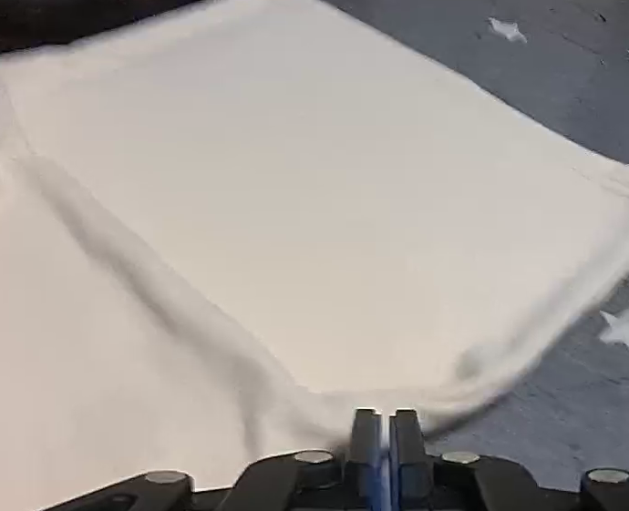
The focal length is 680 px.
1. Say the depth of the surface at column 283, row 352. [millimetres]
approx. 211 millimetres
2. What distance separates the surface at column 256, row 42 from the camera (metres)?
approx. 0.357 metres
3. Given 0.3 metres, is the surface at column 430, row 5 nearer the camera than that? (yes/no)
no
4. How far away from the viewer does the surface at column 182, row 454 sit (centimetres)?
approx. 18.1 centimetres
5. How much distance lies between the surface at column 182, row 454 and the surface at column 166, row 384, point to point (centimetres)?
approx. 2.5 centimetres
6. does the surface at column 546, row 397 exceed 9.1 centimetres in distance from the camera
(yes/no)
yes
